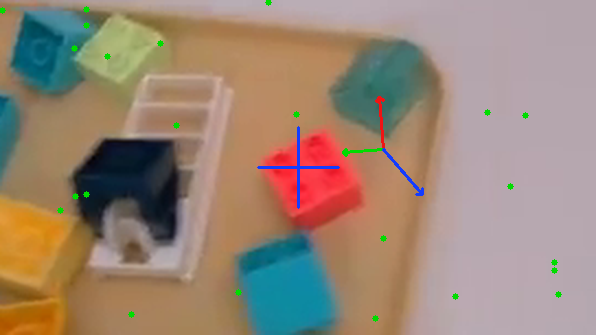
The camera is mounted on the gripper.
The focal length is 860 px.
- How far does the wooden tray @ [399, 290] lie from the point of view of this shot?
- approximately 34.5 cm
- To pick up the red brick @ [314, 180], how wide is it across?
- approximately 3.5 cm
